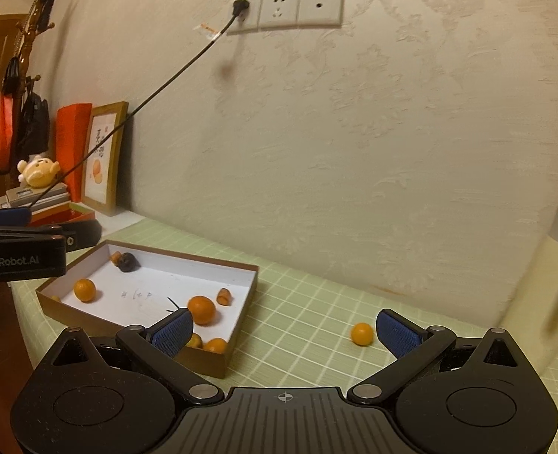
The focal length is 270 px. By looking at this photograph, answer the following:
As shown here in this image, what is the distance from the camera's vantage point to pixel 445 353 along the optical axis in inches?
2.78

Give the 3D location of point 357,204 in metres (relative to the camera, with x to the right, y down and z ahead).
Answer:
(0.143, -0.043, 0.493)

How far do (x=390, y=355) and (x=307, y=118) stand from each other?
426 millimetres

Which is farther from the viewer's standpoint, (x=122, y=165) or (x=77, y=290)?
(x=122, y=165)

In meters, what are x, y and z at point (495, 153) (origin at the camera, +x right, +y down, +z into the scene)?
(0.356, -0.129, 0.350)

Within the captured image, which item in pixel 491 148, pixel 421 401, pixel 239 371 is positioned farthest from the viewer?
pixel 491 148

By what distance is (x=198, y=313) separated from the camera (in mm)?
361

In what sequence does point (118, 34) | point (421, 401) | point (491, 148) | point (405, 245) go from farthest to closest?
point (118, 34), point (405, 245), point (491, 148), point (421, 401)

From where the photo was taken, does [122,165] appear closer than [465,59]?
No

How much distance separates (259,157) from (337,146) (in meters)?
0.165

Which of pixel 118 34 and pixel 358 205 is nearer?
pixel 358 205

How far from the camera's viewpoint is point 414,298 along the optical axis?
0.480 meters

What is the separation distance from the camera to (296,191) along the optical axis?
545mm

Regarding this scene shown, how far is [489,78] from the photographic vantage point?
317mm

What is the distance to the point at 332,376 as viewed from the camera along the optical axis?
0.309 metres

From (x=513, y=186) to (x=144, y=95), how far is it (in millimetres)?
904

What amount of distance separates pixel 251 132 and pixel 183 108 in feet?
0.704

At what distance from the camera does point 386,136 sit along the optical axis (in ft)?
1.434

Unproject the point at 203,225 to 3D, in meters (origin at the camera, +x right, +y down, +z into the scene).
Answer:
(-0.189, -0.005, 0.681)

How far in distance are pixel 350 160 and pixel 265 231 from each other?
236 millimetres

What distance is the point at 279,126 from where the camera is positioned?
0.524 m

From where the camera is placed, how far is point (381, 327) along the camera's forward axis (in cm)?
12.3

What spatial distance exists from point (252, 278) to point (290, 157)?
0.240 m
